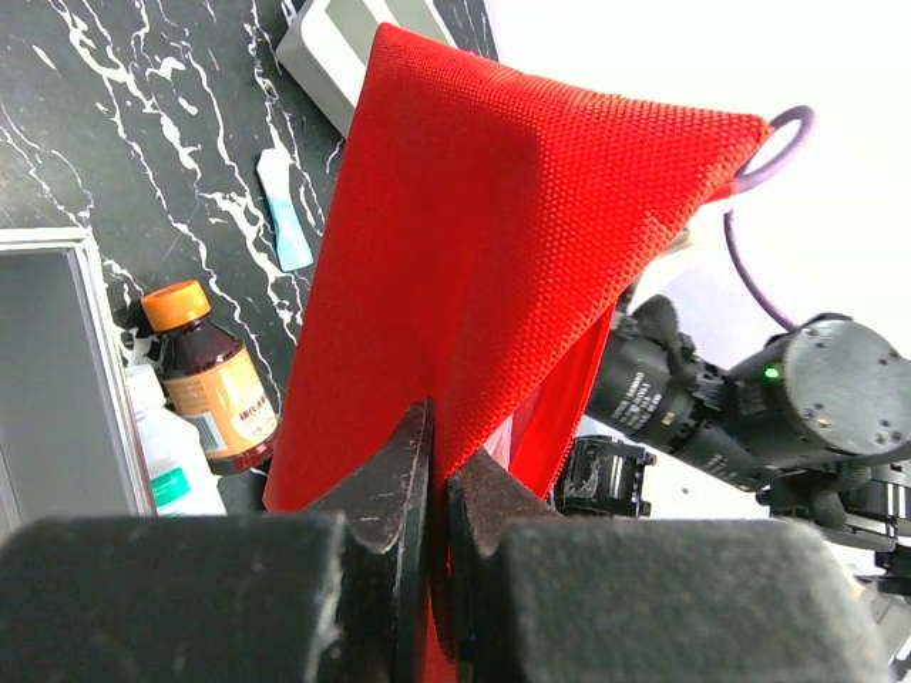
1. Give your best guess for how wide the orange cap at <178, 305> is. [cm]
2.7
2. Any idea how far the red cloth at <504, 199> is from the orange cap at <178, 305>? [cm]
21.5
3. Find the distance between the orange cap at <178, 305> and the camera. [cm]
26.6
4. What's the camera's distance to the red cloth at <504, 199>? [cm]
10.2
